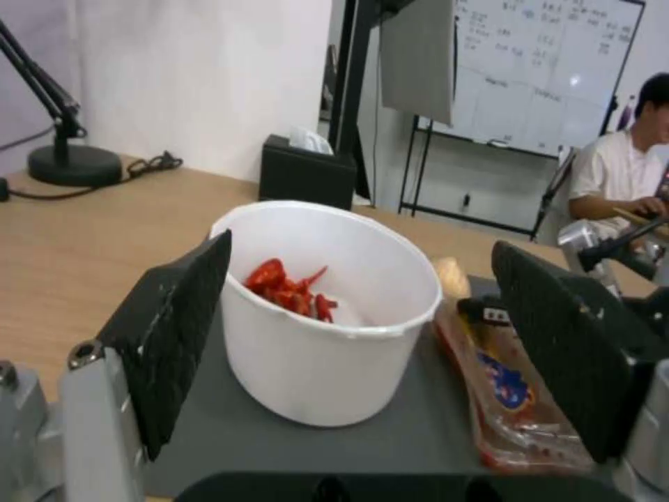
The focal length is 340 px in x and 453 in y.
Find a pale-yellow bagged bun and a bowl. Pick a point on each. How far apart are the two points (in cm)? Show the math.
Pale-yellow bagged bun: pixel (456, 288), depth ~ 47.1 cm
Bowl: pixel (319, 374), depth ~ 25.6 cm
Gap in the image plane ~ 18.5 cm
Depth gap = 47.1 - 25.6 = 21.5 cm
Straight-line distance = sqrt(gap in the image plane**2 + depth gap**2) = sqrt(18.5**2 + 21.5**2) = 28.4 cm
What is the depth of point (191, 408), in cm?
27.8
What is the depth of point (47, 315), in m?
0.33
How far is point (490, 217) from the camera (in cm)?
322.1
